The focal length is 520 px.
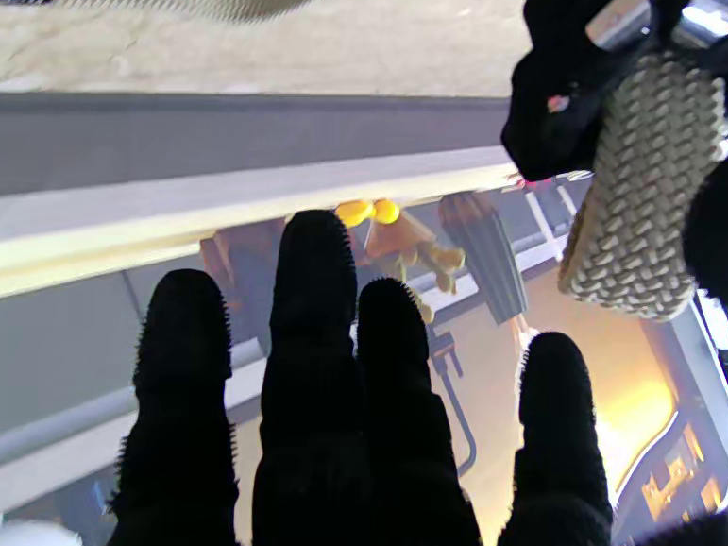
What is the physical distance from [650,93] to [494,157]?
71.0 centimetres

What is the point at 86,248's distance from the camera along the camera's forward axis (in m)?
0.401

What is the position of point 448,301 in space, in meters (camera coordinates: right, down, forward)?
(0.104, 0.035, 0.624)

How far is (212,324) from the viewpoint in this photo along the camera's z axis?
0.110m

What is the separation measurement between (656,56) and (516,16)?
0.494m

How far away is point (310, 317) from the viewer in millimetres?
97

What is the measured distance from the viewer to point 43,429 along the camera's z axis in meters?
0.349

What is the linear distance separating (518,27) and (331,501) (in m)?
0.632

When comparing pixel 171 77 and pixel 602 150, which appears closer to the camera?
pixel 602 150

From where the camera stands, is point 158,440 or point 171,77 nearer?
point 158,440

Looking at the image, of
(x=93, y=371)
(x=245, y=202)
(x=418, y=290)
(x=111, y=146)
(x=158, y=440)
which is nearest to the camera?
(x=158, y=440)

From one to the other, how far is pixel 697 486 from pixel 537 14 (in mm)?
1052

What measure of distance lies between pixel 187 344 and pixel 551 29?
0.115m

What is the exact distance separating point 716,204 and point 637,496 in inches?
34.39

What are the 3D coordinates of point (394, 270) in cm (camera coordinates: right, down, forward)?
(3.6, -0.3, 58.5)

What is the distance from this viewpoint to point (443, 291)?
0.625 meters

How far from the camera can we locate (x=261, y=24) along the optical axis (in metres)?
0.414

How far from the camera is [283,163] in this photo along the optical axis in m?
0.544

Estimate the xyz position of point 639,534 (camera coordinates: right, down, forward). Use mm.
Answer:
(414, 392, 742)

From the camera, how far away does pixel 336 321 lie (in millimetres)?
98

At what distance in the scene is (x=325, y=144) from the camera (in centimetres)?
59.1

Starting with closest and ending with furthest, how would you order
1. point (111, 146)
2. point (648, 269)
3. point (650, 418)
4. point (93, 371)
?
point (648, 269) < point (93, 371) < point (111, 146) < point (650, 418)

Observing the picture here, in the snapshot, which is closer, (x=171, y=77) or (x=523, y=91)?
(x=523, y=91)
